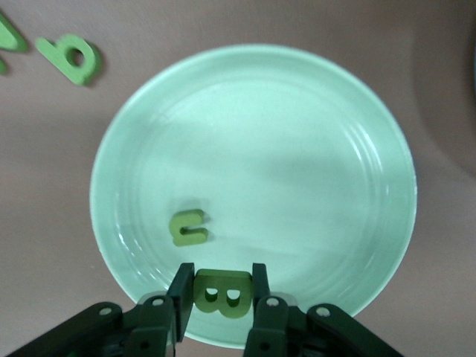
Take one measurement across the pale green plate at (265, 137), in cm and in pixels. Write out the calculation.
Physical size ≈ 18.6 cm
Edges: (94, 166), (416, 187)
Apparent size = √((416 − 94)² + (187 − 166)²) = 323 px
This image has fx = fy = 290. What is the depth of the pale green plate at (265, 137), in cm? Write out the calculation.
Distance = focal length × physical size / apparent size = 290 × 18.6 / 323 = 16.7 cm
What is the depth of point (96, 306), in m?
0.11
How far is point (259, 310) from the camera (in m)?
0.11
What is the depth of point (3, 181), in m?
0.20
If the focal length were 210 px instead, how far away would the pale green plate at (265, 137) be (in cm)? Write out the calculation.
Distance = focal length × physical size / apparent size = 210 × 18.6 / 323 = 12.1 cm
